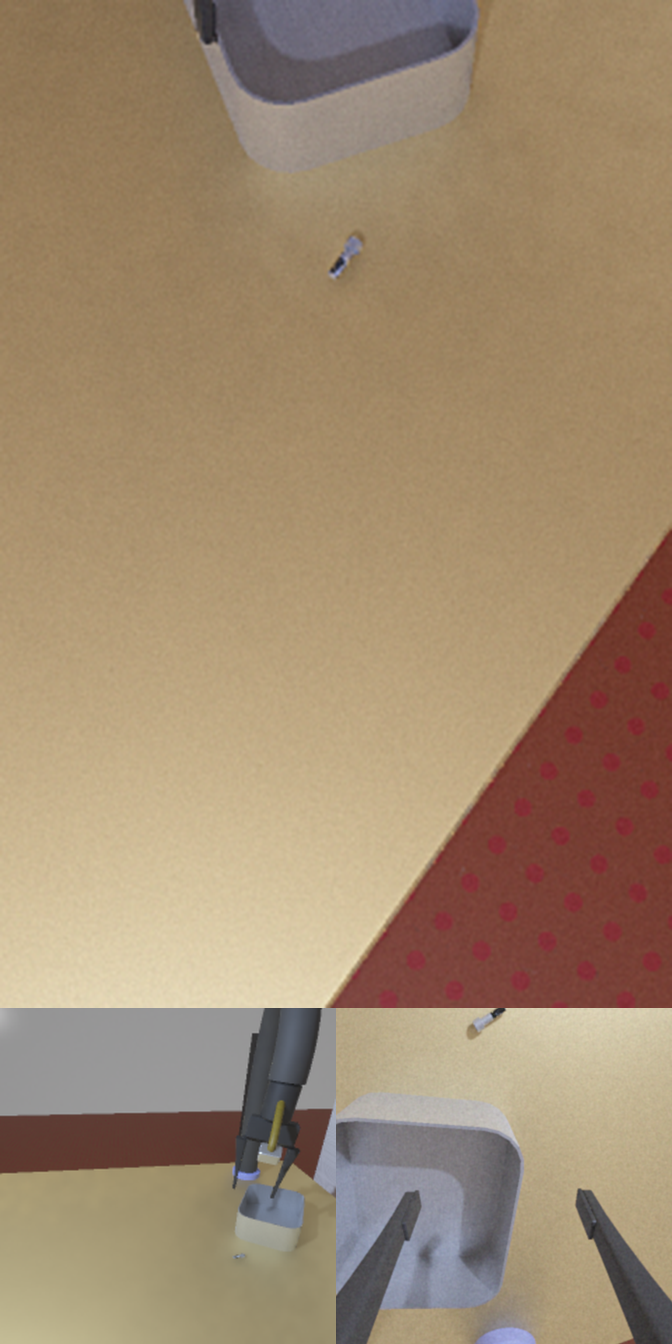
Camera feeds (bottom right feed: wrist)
The image puts pixel (560, 1219) at a depth of 32cm.
Measured from the camera, the bin at pixel (447, 1181) is 27cm away.
Of the bolt at pixel (488, 1018) and pixel (434, 1246), the one in front from the camera's view is the bolt at pixel (488, 1018).
The real-world distance between pixel (479, 1066) and the bolt at pixel (488, 1018) is approximately 4cm.
Measured from the camera, pixel (479, 1066) is 22cm away.
